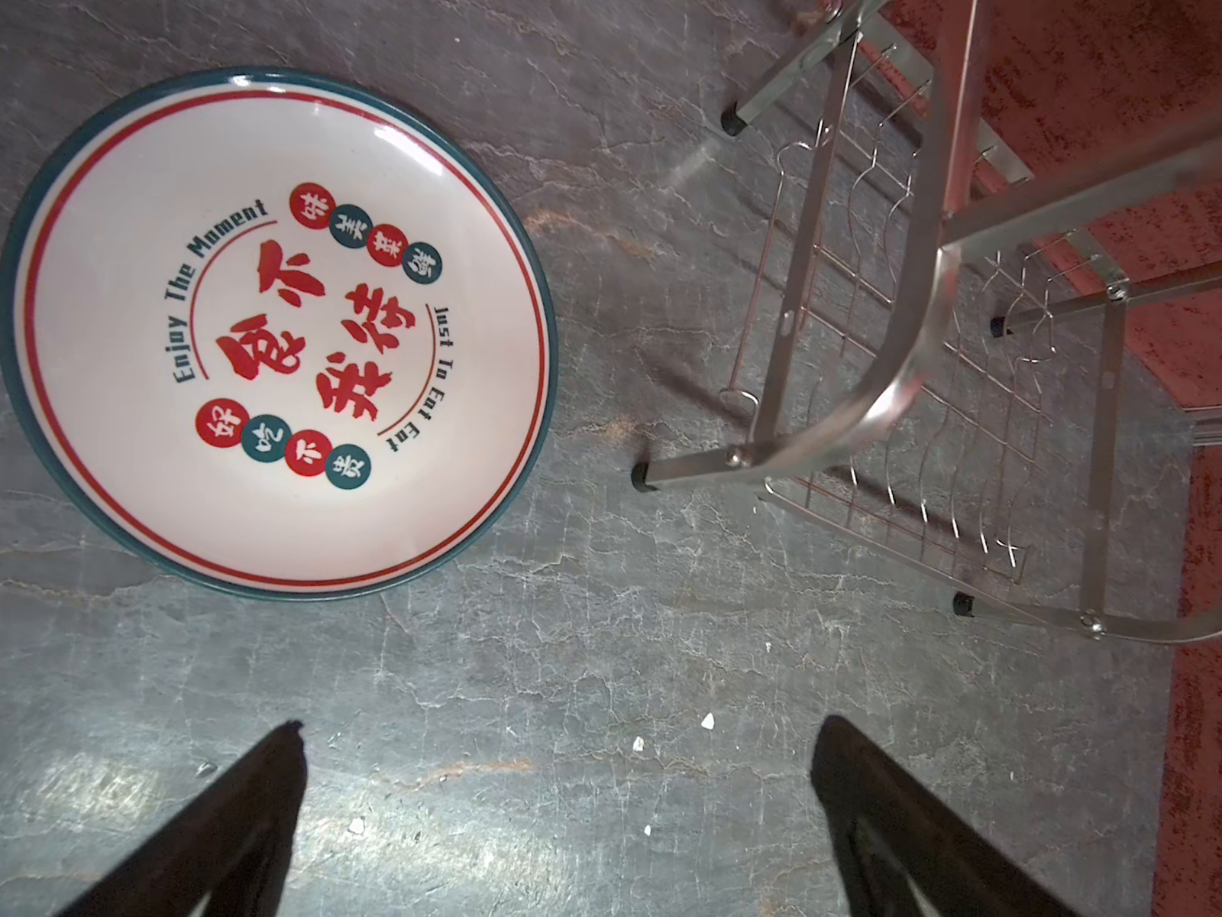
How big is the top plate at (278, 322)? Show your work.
Actual size ≈ 19.2 cm
Opposite edges: (158, 562), (394, 106)
Size in pixels = √((394 - 158)² + (562 - 106)²) = 513 px
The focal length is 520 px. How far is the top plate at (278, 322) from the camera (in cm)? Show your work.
Distance = focal length · actual size / size in pixels = 520 · 19.2 / 513 = 19.5 cm
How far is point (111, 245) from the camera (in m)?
0.184
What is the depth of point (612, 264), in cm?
29.3
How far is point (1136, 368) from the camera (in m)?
0.563
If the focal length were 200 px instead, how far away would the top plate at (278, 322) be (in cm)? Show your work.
Distance = focal length · actual size / size in pixels = 200 · 19.2 / 513 = 7.5 cm
